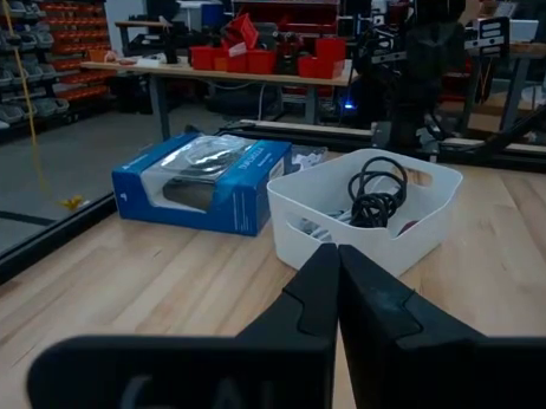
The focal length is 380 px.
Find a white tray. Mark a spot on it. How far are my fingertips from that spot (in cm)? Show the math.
Where the fingertips would meet: at (343, 266), depth ≈ 11.0 cm
White tray: at (335, 226), depth ≈ 35.1 cm
Ahead = object depth - fingertip depth = 35.1 - 11.0 = 24.1 cm
Right of the fingertips ≈ 1.5 cm
Down from the fingertips ≈ 0.5 cm
Straight-line distance = sqrt(ahead^2 + right^2 + down^2) = sqrt(24.1^2 + 1.5^2 + 0.5^2) = 24.2 cm
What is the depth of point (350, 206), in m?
0.516
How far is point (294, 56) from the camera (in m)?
2.232
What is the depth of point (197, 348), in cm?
3.4
